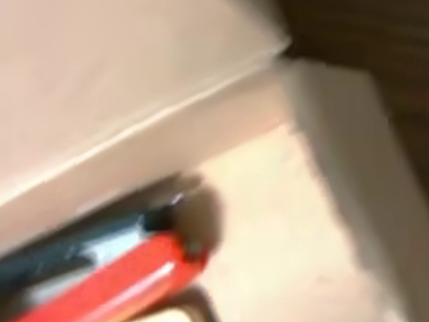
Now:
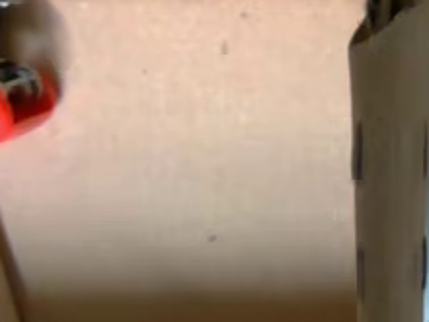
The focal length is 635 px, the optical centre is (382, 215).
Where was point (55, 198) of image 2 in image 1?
[259, 295]
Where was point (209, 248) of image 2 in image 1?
out of view
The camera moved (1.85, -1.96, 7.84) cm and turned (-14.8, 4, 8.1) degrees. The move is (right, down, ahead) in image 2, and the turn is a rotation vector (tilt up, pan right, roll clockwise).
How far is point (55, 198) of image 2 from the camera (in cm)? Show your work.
In image 1: (259, 295)
Lens distortion: small
Without the rotation = (259, 295) rotated by (14.8, -4, -8.1) degrees = (214, 151)
Disparity in x = 214 - 55 = 159 px
Pixels from centre = 214 - 382 = -168 px
Depth = (focal length * move right - pixels from centre * move ahead) / disparity = (635 * 1.85 - (-168) * 7.84) / 159 = (1174.75 - (-1317.12)) / 159 = 2491.87 / 159 = 15.7 cm
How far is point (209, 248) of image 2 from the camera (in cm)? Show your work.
In image 1: out of view, so can't triangulate
Depth ≈ 16.1 cm
